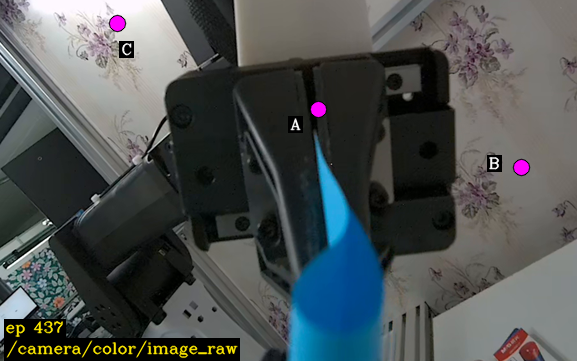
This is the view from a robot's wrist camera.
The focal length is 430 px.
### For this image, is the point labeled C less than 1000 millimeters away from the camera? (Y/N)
Y.

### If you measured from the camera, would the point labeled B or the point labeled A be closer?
The point labeled A.

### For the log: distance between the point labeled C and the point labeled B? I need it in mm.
678 millimeters.

